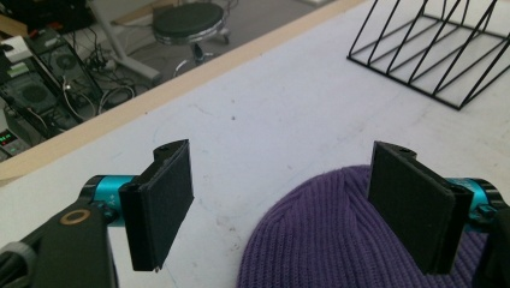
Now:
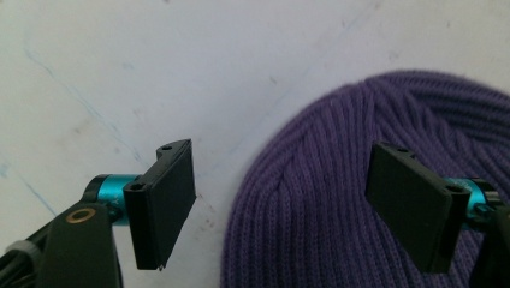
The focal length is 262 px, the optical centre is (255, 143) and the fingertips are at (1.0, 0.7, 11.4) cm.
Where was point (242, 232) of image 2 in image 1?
[255, 244]
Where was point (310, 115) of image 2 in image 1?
[306, 185]
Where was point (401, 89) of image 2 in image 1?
[362, 174]
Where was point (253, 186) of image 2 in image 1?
[265, 220]
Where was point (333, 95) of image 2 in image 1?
[321, 175]
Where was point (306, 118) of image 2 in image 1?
[302, 186]
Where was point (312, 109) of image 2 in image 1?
[307, 182]
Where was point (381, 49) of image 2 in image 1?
[361, 155]
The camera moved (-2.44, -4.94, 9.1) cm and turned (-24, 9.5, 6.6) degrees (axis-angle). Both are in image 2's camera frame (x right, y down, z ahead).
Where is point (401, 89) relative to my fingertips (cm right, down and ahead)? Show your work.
Match in image 1: (362, 174)
Lens distortion: small
With the camera's turn undone = (362, 174) rotated by (24, -9.5, -6.6) degrees = (314, 53)
Parallax in x = 314 − 401 = -87 px
Pixels from centre = 314 − 255 = 59 px
Depth = (focal length × move right − pixels from centre × move ahead) / parallax = (262 × (-2.44) − 59 × 9.1) / (-87) = (-639.28 − 536.9) / (-87) = -1176.18 / (-87) = 13.5 cm
Right of the camera = (x − centre x) × depth / focal length = (401 − 255) × 13.5 / 262 = 7.5 cm
Down from the camera = (y − centre y) × depth / focal length = (89 − 143) × 13.5 / 262 = -2.8 cm
From the fingertips = (right, down, depth) − fingertips = (7.5, -2.8, 13.5) − (1.0, 0.7, 11.4) = (6.5, -3.5, 2.1) cm
Between the fingers? no
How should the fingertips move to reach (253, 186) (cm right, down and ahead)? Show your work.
Match in image 1: (265, 220)
Lens distortion: small
With the camera's turn undone = (265, 220) rotated by (24, -9.5, -6.6) degrees = (223, 109)
Parallax in y = 109 − 186 = -77 px
Pixels from centre = 109 − 143 = -34 px
Depth = (focal length × move down − pixels from centre × move ahead) / parallax = (262 × (-4.94) − (-34) × 9.1) / (-77) = (-1294.28 − (-309.4)) / (-77) = -984.88 / (-77) = 12.8 cm
Right of the camera = (x − centre x) × depth / focal length = (253 − 255) × 12.8 / 262 = -0.1 cm
Down from the camera = (y − centre y) × depth / focal length = (186 − 143) × 12.8 / 262 = 2.1 cm
From the fingertips = (right, down, depth) − fingertips = (-0.1, 2.1, 12.8) − (1.0, 0.7, 11.4) = (-1.1, 1.4, 1.4) cm
Between the fingers? maybe
